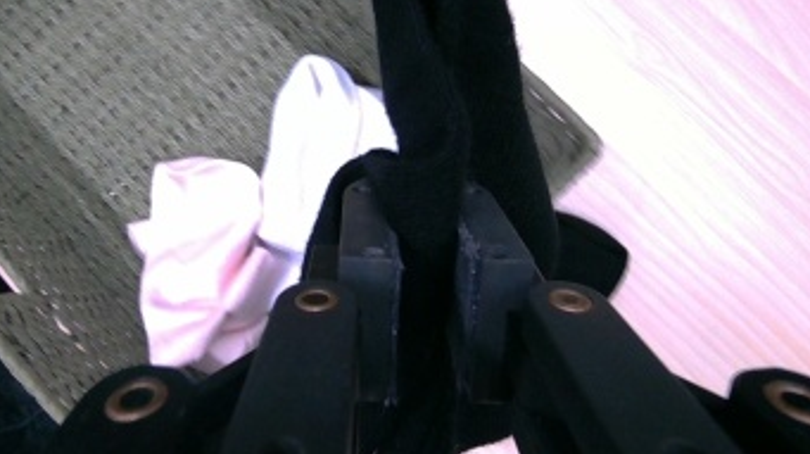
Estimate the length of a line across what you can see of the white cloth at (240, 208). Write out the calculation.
Physical span ≈ 19.1 cm
Opposite edges: (148, 338), (340, 67)
Apparent span = √((340 - 148)² + (338 - 67)²) = 332 px
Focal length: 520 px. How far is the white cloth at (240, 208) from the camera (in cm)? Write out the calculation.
Distance = focal length × physical span / apparent span = 520 × 19.1 / 332 = 29.9 cm
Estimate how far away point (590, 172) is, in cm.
34.4
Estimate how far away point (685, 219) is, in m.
0.34
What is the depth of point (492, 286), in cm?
7.8
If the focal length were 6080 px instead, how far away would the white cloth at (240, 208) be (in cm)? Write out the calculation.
Distance = focal length × physical span / apparent span = 6080 × 19.1 / 332 = 349.8 cm
